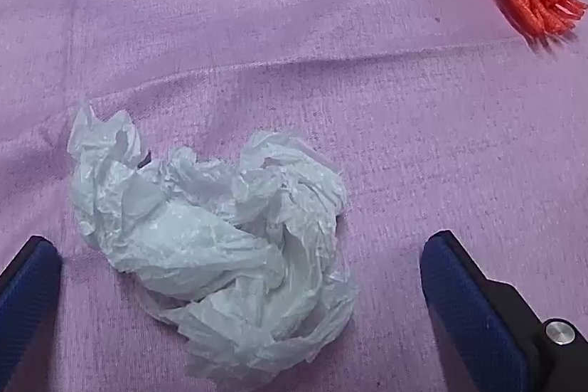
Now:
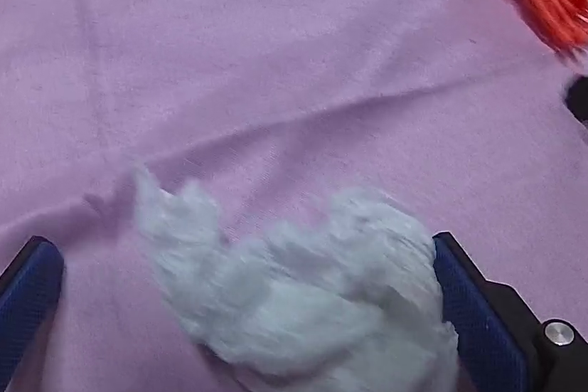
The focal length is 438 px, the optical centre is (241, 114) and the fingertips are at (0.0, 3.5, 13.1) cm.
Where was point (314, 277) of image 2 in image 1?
[211, 205]
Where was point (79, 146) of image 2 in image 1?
[46, 89]
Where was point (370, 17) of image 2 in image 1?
out of view
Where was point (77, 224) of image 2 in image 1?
[30, 153]
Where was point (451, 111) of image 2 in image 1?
[400, 80]
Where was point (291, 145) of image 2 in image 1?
[226, 95]
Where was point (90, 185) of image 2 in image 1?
[46, 120]
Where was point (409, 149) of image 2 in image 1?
[348, 110]
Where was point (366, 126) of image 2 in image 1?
[307, 85]
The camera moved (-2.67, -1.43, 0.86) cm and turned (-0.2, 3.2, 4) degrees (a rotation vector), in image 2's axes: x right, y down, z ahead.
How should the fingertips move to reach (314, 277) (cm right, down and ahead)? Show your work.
Same point in image 1: (211, 205)
Lens distortion: small
Corrected for the turn = (211, 205) rotated by (0.2, -3.2, -4) degrees = (193, 207)
Parallax in x = 193 - 314 = -121 px
Pixels from centre = 193 - 241 = -48 px
Depth = (focal length × move right - pixels from centre × move ahead) / parallax = (438 × (-2.67) - (-48) × 0.86) / (-121) = (-1169.46 - (-41.28)) / (-121) = -1128.18 / (-121) = 9.3 cm
Right of the camera ≈ 1.6 cm
Down from the camera ≈ 3.7 cm
From the fingertips = (right, down, depth) - fingertips = (1.6, 3.7, 9.3) - (0.0, 3.5, 13.1) = (1.6, 0.2, -3.8) cm
Between the fingers? maybe
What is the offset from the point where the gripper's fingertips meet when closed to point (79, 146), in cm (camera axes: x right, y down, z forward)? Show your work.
Same point in image 1: (46, 89)
Lens distortion: too large to triangulate
Depth by eye ≈ 13.2 cm
Right of the camera ≈ -5.1 cm
Down from the camera ≈ 1.0 cm
From the fingertips = (right, down, depth) - fingertips = (-5.1, 1.0, 13.2) - (0.0, 3.5, 13.1) = (-5.1, -2.5, 0.1) cm
Between the fingers? no
